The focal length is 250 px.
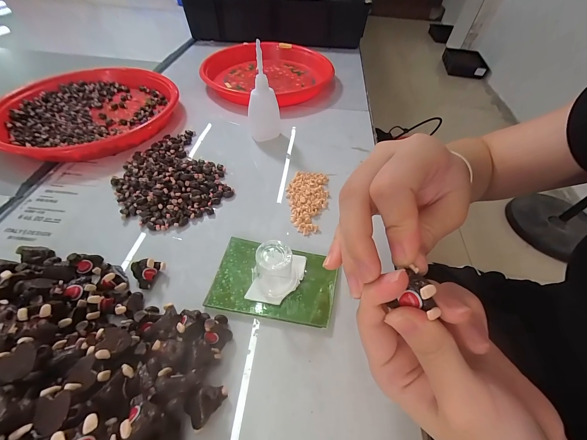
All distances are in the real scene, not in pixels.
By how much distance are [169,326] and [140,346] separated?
0.77 inches

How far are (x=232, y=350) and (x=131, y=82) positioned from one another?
471mm

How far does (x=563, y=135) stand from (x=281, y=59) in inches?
19.30

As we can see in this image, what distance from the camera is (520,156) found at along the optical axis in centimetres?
26.1

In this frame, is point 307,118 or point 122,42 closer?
point 307,118

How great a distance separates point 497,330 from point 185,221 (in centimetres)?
42.1

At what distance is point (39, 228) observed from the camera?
0.244 m

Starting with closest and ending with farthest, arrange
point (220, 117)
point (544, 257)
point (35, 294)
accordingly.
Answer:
point (35, 294)
point (220, 117)
point (544, 257)

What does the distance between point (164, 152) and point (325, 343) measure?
0.292m

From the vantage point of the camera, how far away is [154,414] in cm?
13.1

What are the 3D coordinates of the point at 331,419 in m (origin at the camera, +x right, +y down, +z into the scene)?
(0.025, 0.130, 0.162)

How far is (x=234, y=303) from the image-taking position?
201 millimetres

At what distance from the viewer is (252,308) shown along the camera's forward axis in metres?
0.199

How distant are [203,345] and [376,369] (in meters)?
0.115

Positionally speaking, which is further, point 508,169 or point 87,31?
point 87,31

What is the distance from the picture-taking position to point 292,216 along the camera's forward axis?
0.868ft

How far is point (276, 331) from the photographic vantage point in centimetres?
19.3

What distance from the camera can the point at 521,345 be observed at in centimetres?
31.4

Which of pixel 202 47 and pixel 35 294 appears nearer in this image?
pixel 35 294

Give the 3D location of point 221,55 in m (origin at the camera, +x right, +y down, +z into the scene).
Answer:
(-0.138, -0.317, 0.475)

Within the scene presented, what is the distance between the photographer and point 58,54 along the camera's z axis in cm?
104.8

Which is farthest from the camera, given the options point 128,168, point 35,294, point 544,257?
point 544,257

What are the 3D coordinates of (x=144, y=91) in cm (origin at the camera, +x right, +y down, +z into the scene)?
(-25.7, -22.1, 42.5)
